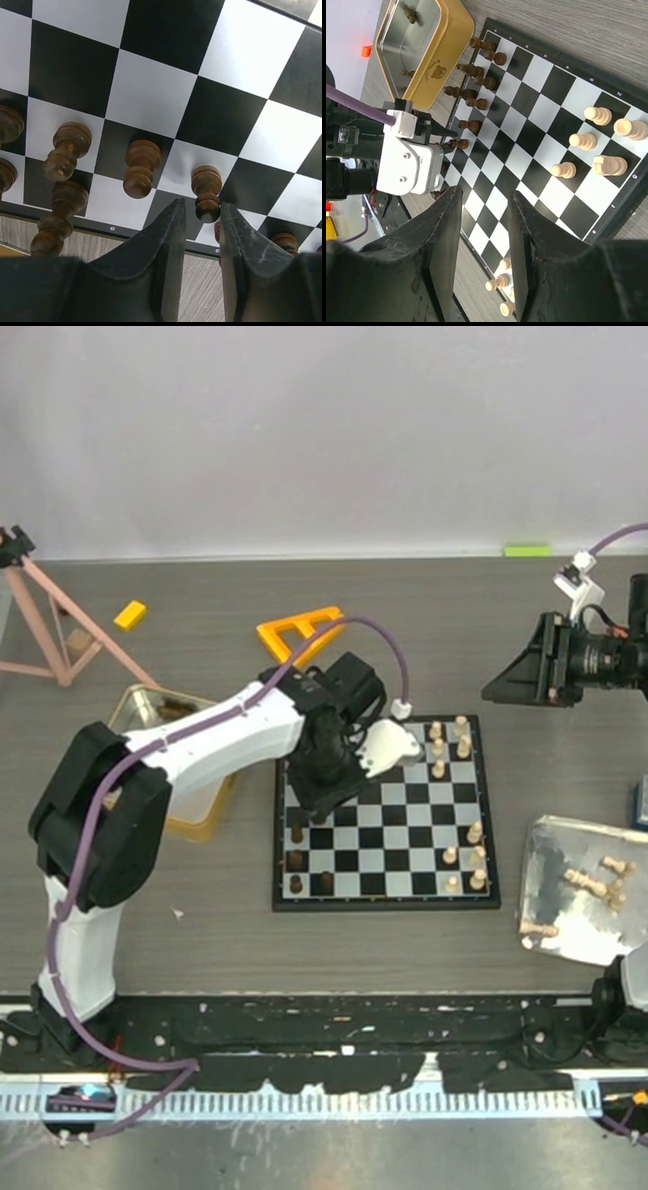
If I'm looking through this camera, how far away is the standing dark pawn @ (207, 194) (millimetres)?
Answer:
around 141 mm
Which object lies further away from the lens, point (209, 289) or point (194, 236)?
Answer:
point (209, 289)
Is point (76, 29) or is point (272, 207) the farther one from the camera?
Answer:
point (272, 207)
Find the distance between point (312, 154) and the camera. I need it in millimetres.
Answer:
around 145 mm
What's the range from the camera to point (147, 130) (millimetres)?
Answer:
around 145 mm
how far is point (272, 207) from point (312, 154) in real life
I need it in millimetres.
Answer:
around 38 mm
